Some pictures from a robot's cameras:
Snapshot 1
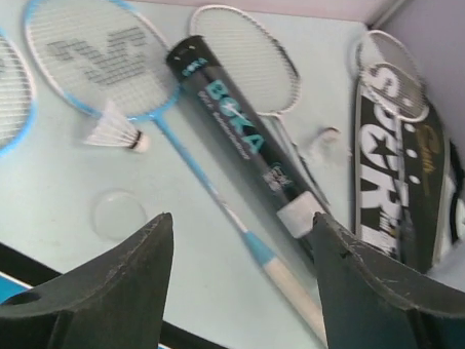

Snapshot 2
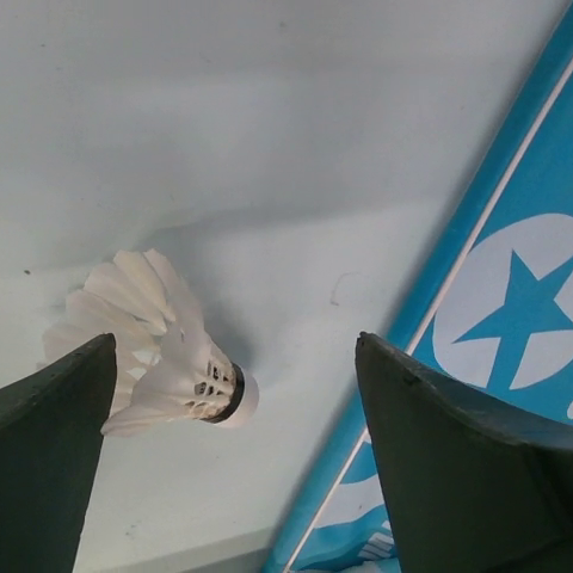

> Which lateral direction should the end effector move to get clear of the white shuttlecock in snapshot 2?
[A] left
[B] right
B
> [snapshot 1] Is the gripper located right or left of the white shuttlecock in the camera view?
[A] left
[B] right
B
